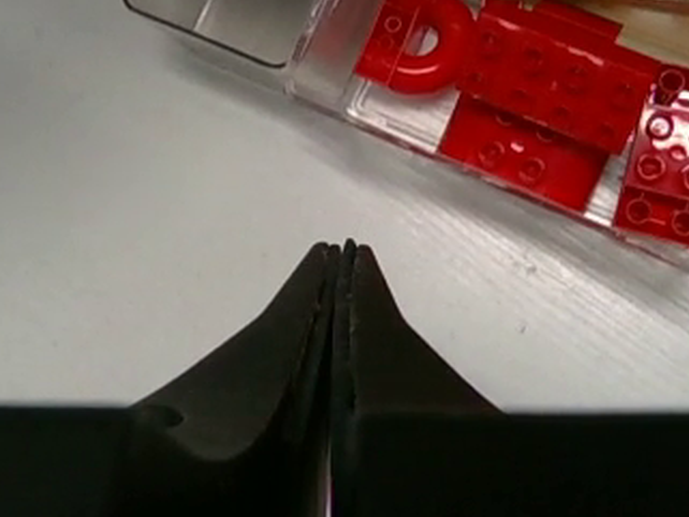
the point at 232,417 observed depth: 3.1 inches
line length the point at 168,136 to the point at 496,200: 5.7 inches
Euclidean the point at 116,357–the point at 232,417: 11.9 inches
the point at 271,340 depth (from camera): 4.0 inches
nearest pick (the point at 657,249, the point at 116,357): the point at 657,249
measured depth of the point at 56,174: 15.0 inches
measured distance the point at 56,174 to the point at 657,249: 10.1 inches
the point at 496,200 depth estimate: 13.1 inches
